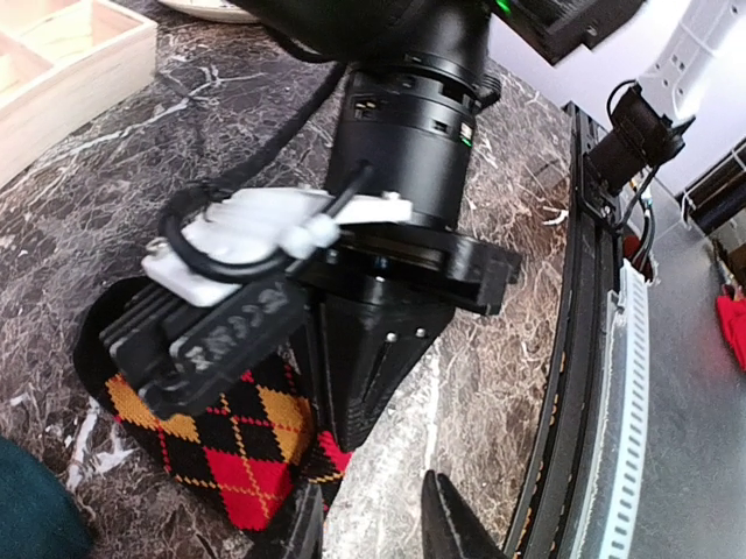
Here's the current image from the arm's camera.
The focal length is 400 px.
Q: Would pushing the argyle sock located at (x=239, y=454) toward the gripper mean moving it rightward in the camera's view?
A: yes
Q: In a 180-degree rotated copy of this photo, is the gripper to the right of the argyle sock located at (x=239, y=454)?
A: no
Q: Is it false that the wooden tray located at (x=76, y=57) sits right of the photo's centre?
A: yes
